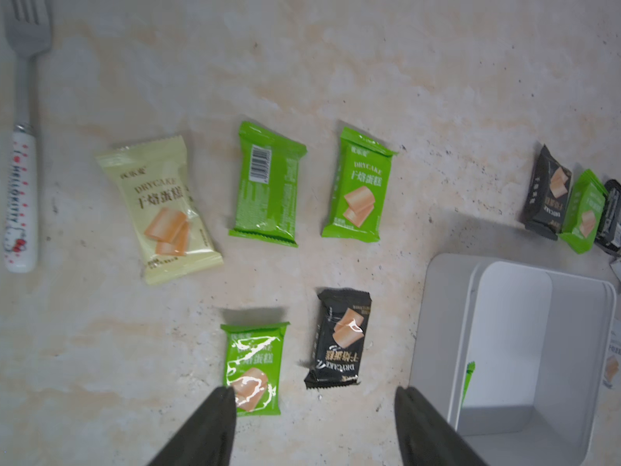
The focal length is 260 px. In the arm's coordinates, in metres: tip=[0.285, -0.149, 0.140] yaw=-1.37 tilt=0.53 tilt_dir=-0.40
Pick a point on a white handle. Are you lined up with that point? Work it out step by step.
White handle: at (23, 193)
Spot straight below the gripper: (254, 296)
Offset right in the image ≈ -0.144 m
Offset up in the image ≈ 0.074 m
Image right, in the arm's axes = (cos(yaw), sin(yaw)) = (cos(-1.37), sin(-1.37)) = (0.199, -0.980)
Image up, in the arm's axes = (-sin(yaw), cos(yaw)) = (0.980, 0.199)
Move = offset right * image right + offset up * image up = -0.144 * (0.199, -0.980) + 0.074 * (0.980, 0.199) = (0.044, 0.156) m
New position = tip + move = (0.285, -0.149) + (0.044, 0.156) = (0.329, 0.007) m
Length of the move = sqrt(0.044^2 + 0.156^2) = 0.162 m
Lined up (within 0.02 m)? 0.162 >= 0.02, so no
